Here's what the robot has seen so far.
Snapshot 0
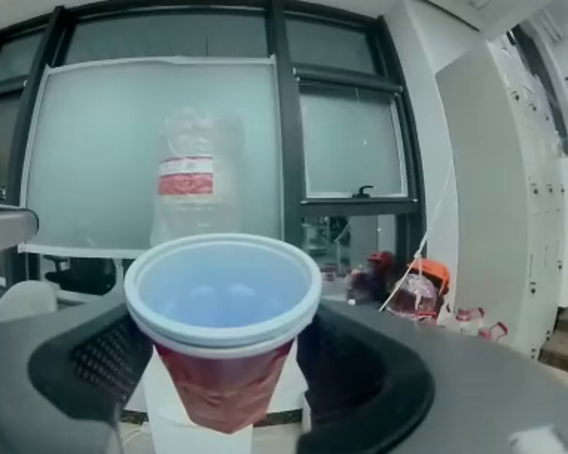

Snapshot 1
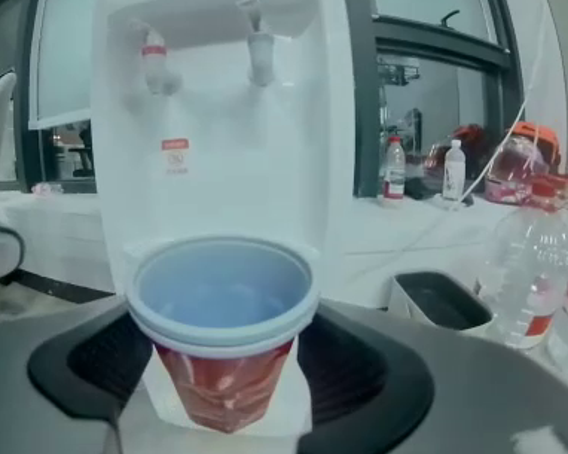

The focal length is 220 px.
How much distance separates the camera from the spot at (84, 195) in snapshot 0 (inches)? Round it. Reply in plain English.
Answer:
The distance between the camera and the spot at (84, 195) in snapshot 0 comes out to 36 inches.
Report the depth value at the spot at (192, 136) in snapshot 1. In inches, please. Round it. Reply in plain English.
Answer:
Measured from the camera, the spot at (192, 136) in snapshot 1 is 9 inches away.
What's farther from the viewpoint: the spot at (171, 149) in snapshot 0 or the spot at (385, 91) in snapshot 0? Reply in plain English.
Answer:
For the spot at (171, 149) in snapshot 0 versus the spot at (385, 91) in snapshot 0, the deeper object is the spot at (385, 91) in snapshot 0.
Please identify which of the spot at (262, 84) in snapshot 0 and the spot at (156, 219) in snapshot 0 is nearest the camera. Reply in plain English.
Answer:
Between the spot at (156, 219) in snapshot 0 and the spot at (262, 84) in snapshot 0, the nearer to the camera turns out to be the spot at (156, 219) in snapshot 0.
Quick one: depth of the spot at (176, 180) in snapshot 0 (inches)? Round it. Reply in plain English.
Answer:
The distance from the camera to the spot at (176, 180) in snapshot 0 is 20 inches.
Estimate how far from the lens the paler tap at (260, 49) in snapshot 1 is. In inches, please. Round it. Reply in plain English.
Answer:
The paler tap at (260, 49) in snapshot 1 lies at roughly 7 inches from the camera.
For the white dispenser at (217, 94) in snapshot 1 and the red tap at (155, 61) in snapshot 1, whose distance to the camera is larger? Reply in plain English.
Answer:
Seen from the camera, of the white dispenser at (217, 94) in snapshot 1 and the red tap at (155, 61) in snapshot 1 the further one is the white dispenser.
